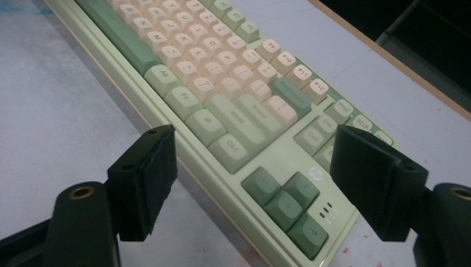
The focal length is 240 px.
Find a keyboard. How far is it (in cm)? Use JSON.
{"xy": [208, 78], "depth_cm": 18.3}
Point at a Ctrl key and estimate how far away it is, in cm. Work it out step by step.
Position in the image: (228, 150)
Endpoints: (217, 140), (243, 166)
Apparent span = sqrt((243 - 217)**2 + (166 - 140)**2) = 37 px
Actual span ~ 2.2 cm
Depth = focal length * actual span / apparent span = 240 * 2.2 / 37 = 14.3 cm
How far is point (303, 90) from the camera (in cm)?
20.7
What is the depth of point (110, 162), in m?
0.15
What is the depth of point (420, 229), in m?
0.07
